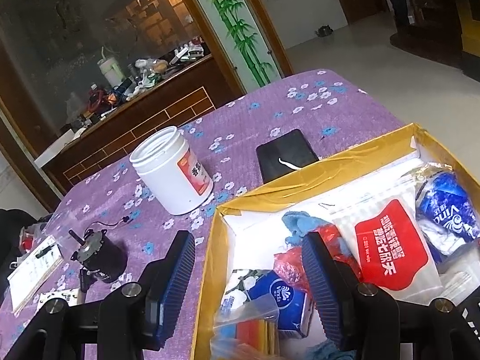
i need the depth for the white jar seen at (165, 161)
34.0 cm.
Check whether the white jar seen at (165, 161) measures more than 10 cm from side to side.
No.
